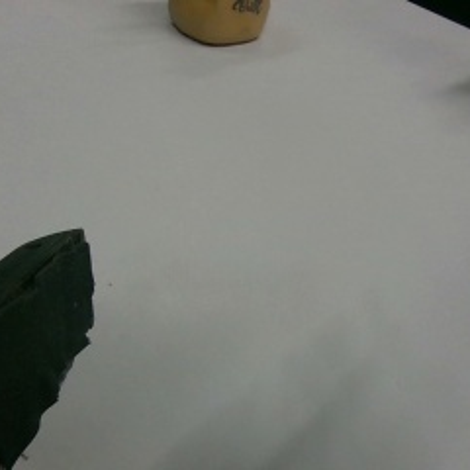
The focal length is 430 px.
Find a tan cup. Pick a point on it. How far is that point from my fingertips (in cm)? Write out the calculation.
Where the fingertips would meet: pixel (287, 259), depth ≈ 11.2 cm
Tan cup: pixel (218, 22), depth ≈ 32.6 cm
Ahead = object depth - fingertip depth = 32.6 - 11.2 = 21.4 cm
Right of the fingertips ≈ -3.3 cm
Down from the fingertips ≈ -17.0 cm
Total distance = √(ahead² + right² + down²) = √(21.4² + (-3.3)² + (-17.0)²) = 27.5 cm
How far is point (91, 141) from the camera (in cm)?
22.1
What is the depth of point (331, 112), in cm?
30.3
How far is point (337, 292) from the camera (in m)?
0.184
